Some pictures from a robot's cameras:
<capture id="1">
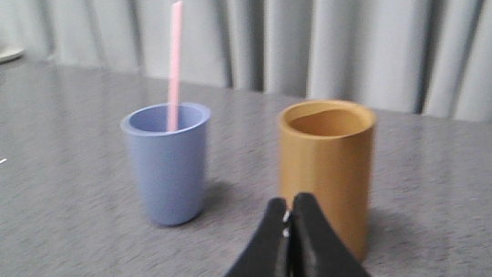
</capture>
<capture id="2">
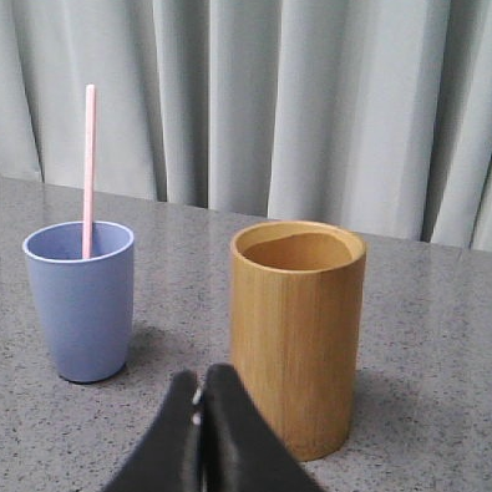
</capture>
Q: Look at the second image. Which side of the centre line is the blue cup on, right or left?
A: left
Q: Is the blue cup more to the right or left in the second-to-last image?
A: left
